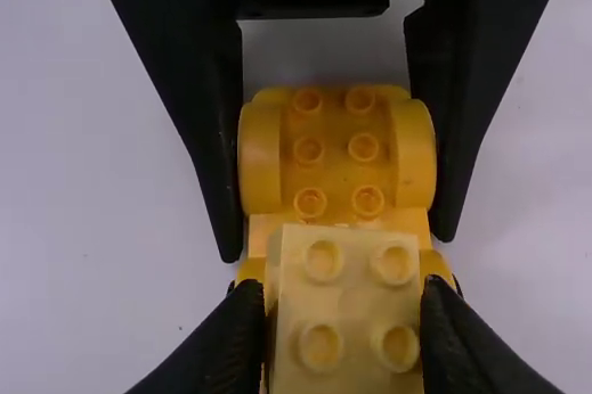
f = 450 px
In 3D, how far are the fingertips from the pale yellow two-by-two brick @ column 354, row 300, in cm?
~0.6 cm
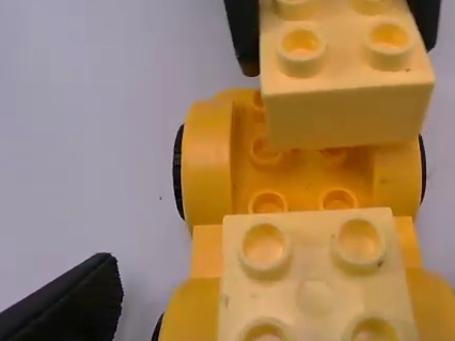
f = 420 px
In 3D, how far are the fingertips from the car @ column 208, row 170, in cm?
~3.1 cm
